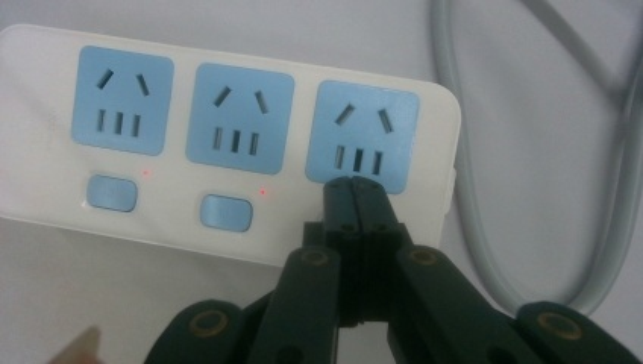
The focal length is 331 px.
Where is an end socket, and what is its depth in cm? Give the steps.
Position in the image: (361, 138)
Opposite edges: (312, 128), (413, 144)
Apparent size = √((413 - 312)² + (144 - 128)²) = 102 px
True size ≈ 3.4 cm
Depth = focal length · true size / apparent size = 331 · 3.4 / 102 = 11.0 cm
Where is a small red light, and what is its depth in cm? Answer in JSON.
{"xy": [261, 191], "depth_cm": 11.3}
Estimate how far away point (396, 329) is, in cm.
7.4
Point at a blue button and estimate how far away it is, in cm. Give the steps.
Position in the image: (225, 211)
Opposite edges: (200, 209), (251, 217)
Apparent size = √((251 - 200)² + (217 - 209)²) = 52 px
True size ≈ 1.8 cm
Depth = focal length · true size / apparent size = 331 · 1.8 / 52 = 11.5 cm
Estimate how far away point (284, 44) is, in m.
0.14
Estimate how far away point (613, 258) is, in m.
0.13
